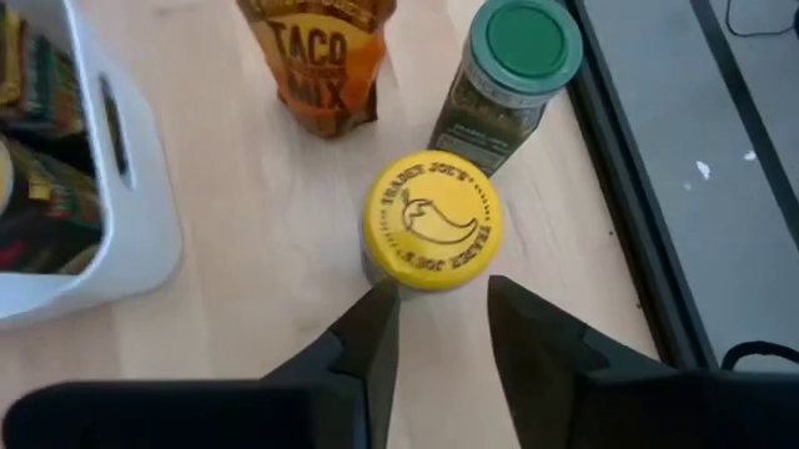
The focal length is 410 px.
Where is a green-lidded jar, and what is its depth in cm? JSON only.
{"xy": [512, 74], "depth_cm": 15.2}
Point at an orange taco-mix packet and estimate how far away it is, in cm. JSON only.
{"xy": [313, 64], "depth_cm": 18.4}
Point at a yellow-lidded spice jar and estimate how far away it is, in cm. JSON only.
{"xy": [431, 237], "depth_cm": 13.1}
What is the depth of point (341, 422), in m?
0.046
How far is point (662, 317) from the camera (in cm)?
23.4
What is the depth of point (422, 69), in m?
0.265
